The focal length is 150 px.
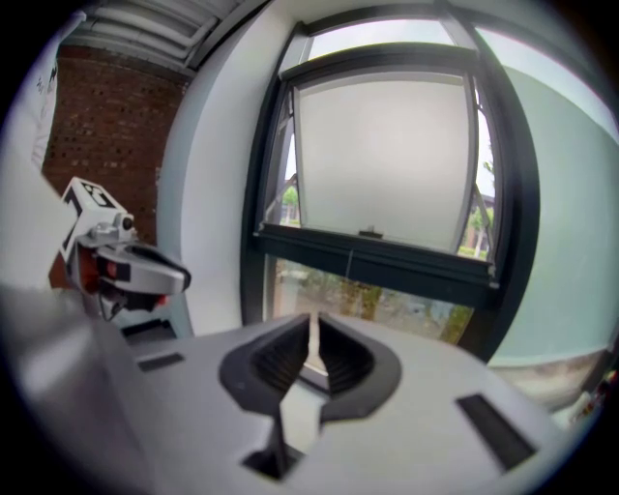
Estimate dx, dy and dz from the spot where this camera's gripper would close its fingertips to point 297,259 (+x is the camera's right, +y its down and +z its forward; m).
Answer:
(-0.045, 0.007, 0.402)

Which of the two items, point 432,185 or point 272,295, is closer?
point 432,185

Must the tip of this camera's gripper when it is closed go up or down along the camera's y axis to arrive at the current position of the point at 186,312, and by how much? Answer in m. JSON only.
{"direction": "down", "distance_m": 0.226}

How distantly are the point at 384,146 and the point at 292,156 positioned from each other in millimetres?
458

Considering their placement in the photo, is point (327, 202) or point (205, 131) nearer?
point (205, 131)

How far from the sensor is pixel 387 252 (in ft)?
1.17

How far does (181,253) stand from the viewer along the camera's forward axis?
1.276 feet

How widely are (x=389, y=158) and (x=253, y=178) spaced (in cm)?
57.5

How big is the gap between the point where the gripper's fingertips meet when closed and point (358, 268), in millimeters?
329

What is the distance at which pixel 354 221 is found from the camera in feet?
2.30

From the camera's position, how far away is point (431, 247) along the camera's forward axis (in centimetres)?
53.5

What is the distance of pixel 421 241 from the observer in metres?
0.56

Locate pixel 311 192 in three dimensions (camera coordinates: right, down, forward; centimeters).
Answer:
(-0.1, -27.3, 76.8)

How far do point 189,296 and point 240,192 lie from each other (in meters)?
0.45

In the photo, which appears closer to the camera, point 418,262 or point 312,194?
point 418,262

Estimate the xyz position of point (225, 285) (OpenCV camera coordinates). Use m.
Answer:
(-0.375, 0.187, 0.565)

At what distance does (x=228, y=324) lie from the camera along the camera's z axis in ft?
1.96

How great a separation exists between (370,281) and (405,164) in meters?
0.50

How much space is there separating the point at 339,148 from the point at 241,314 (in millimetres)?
955

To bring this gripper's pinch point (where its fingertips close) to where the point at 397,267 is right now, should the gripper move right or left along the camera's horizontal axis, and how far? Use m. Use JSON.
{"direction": "right", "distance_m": 0.235}

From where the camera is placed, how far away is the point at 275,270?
80.8 cm

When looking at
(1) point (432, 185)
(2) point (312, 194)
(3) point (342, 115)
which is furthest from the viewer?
(2) point (312, 194)

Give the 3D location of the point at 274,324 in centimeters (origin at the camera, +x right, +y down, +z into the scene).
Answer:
(-2.4, 5.1, 8.2)

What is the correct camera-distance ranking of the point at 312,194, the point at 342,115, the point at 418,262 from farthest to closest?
1. the point at 312,194
2. the point at 342,115
3. the point at 418,262

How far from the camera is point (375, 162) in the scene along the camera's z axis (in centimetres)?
55.5

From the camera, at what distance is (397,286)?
14.00 inches

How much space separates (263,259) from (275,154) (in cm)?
50.0
